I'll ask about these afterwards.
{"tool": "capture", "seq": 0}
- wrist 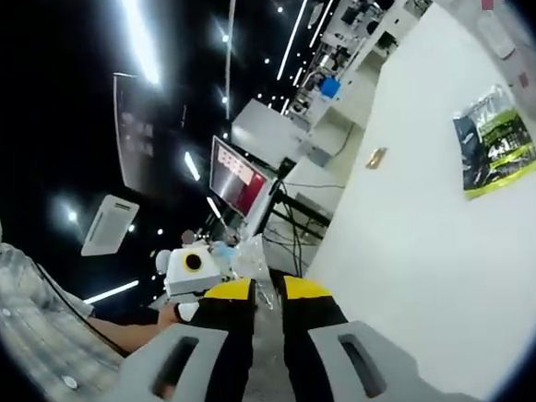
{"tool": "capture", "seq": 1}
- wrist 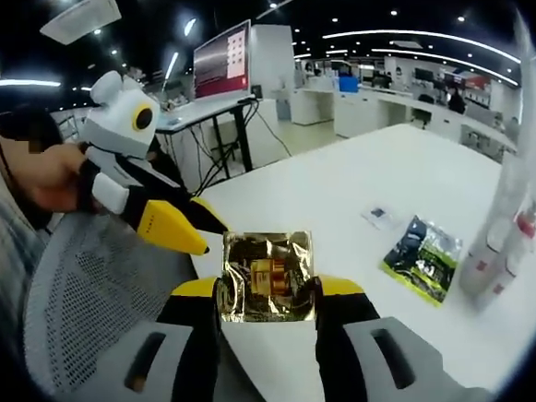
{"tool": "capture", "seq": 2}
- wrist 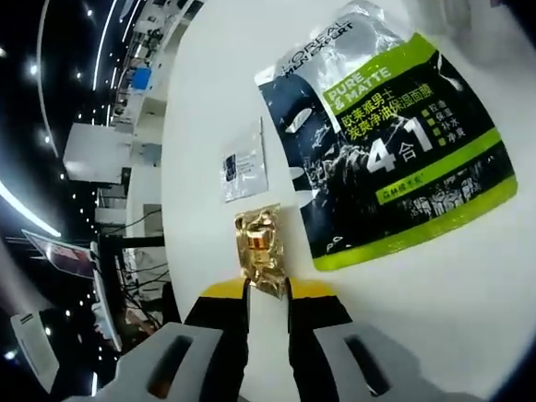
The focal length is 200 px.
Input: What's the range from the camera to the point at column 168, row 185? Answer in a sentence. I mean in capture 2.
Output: The z-distance from the camera to the point at column 168, row 185 is 36.7 centimetres.
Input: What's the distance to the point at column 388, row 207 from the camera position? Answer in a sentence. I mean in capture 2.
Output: Relative to the camera, the point at column 388, row 207 sits at a depth of 7.8 centimetres.
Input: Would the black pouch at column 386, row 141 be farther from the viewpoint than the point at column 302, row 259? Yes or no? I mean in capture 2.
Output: No.
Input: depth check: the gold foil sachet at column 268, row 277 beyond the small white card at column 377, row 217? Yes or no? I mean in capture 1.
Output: No.
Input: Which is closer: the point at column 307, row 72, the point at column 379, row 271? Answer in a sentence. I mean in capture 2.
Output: Comparing the point at column 307, row 72 and the point at column 379, row 271, the smaller distance from the camera belongs to the point at column 379, row 271.
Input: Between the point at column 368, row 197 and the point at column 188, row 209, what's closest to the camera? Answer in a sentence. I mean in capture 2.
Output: Looking at the point at column 368, row 197 and the point at column 188, row 209, the camera sits closer to the point at column 368, row 197.
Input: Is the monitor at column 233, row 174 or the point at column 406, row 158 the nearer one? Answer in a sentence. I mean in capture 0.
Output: Checking the monitor at column 233, row 174 against the point at column 406, row 158, the one with less depth is the point at column 406, row 158.
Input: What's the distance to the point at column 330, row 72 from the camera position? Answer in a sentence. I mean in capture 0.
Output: The point at column 330, row 72 appears at a camera distance of 487.4 centimetres.
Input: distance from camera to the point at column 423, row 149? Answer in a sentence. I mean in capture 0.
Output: The point at column 423, row 149 lies at roughly 25.2 centimetres from the camera.
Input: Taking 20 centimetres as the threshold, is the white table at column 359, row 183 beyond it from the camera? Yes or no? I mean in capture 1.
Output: Yes.
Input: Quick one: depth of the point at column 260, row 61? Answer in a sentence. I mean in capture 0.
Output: From the lens, the point at column 260, row 61 is about 391.9 centimetres away.
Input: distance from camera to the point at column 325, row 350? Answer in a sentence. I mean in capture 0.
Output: The distance between the lens and the point at column 325, row 350 is 4.8 centimetres.
